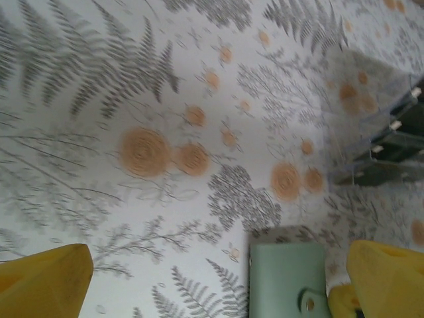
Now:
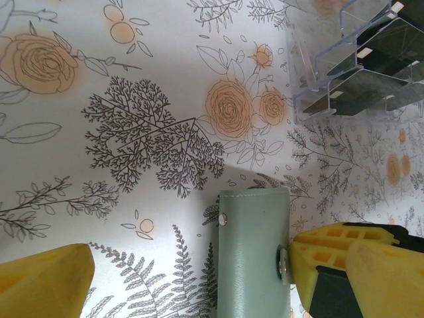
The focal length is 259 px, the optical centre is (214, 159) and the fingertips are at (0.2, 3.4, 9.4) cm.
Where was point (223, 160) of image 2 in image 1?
[280, 216]
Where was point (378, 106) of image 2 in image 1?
[397, 181]
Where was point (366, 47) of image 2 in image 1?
[379, 145]
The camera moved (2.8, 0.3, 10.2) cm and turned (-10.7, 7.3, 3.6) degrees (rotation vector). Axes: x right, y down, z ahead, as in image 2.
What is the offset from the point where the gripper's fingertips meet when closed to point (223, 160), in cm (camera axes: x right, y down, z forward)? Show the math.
Match in image 1: (280, 216)
Lens distortion: small
Without the rotation = (280, 216) rotated by (10.7, -7.3, -3.6) degrees = (246, 163)
Disparity in x = 246 - 223 = 23 px
Pixels from centre = 246 - 214 = 32 px
Depth = (focal length * move right - pixels from centre * move ahead) / disparity = (259 * 2.8 - 32 * 10.2) / 23 = (725.2 - 326.4) / 23 = 398.8 / 23 = 17.3 cm
Right of the camera = (x - centre x) * depth / focal length = (223 - 214) * 17.3 / 259 = 0.6 cm
Down from the camera = (y - centre y) * depth / focal length = (160 - 159) * 17.3 / 259 = 0.1 cm
From the fingertips = (right, down, depth) - fingertips = (0.6, 0.1, 17.3) - (0.2, 3.4, 9.4) = (0.4, -3.3, 7.9) cm
Would closing now pinch that exact spot? no
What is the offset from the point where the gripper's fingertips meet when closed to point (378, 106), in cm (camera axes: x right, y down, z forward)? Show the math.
Match in image 1: (397, 181)
Lens distortion: small
Without the rotation = (397, 181) rotated by (10.7, -7.3, -3.6) degrees = (352, 123)
Disparity in x = 352 - 378 = -26 px
Pixels from centre = 352 - 214 = 138 px
Depth = (focal length * move right - pixels from centre * move ahead) / disparity = (259 * 2.8 - 138 * 10.2) / (-26) = (725.2 - 1407.6) / (-26) = -682.4 / (-26) = 26.2 cm
Right of the camera ≈ 16.8 cm
Down from the camera ≈ -5.4 cm
From the fingertips = (right, down, depth) - fingertips = (16.8, -5.4, 26.2) - (0.2, 3.4, 9.4) = (16.6, -8.8, 16.8) cm
Would closing now pinch that exact spot? no
